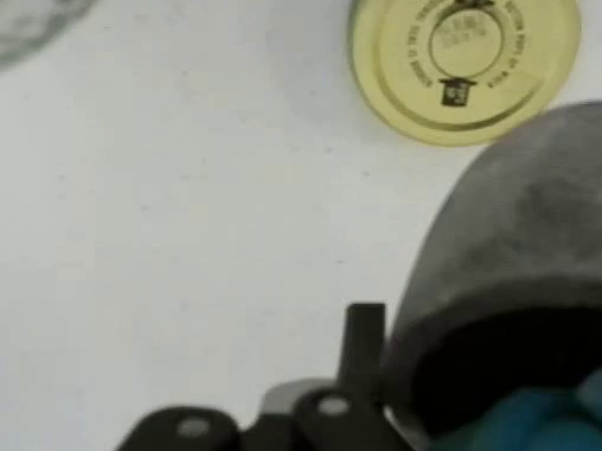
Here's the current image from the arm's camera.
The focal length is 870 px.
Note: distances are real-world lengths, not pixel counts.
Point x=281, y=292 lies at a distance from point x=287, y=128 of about 65 mm.
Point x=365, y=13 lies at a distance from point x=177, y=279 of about 113 mm.
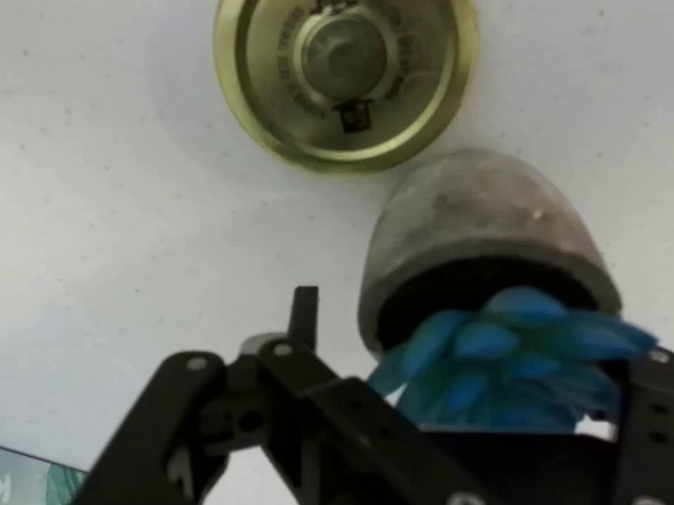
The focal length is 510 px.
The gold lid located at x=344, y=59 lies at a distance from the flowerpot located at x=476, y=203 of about 51 mm.
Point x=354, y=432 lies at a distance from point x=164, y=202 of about 111 mm.
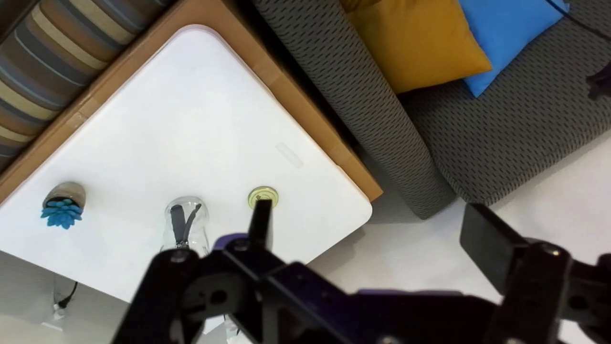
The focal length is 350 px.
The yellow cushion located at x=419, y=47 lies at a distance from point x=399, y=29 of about 61 mm.
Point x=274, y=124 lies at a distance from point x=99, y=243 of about 451 mm.
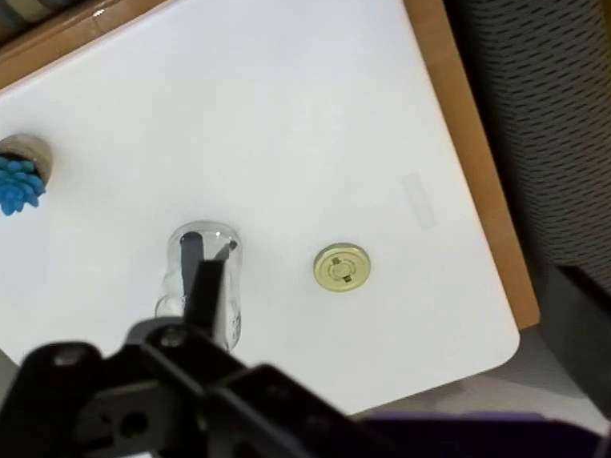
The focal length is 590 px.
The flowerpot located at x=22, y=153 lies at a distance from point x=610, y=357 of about 534 mm.
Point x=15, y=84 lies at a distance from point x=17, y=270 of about 226 mm.
